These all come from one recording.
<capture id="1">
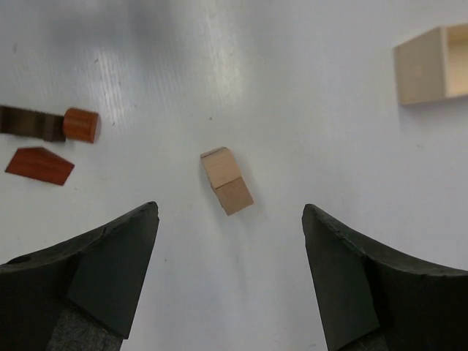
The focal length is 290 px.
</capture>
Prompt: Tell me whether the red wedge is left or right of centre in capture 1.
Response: left

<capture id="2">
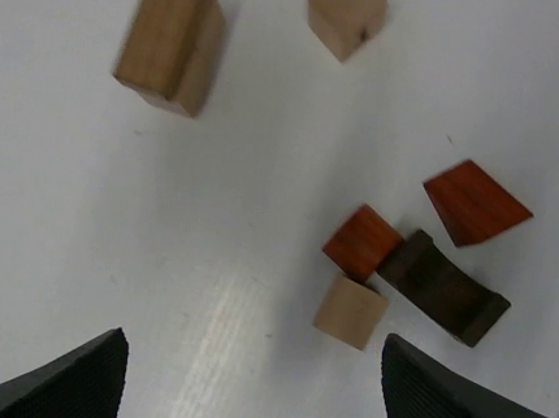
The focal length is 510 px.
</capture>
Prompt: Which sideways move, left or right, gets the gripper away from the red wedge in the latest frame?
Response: left

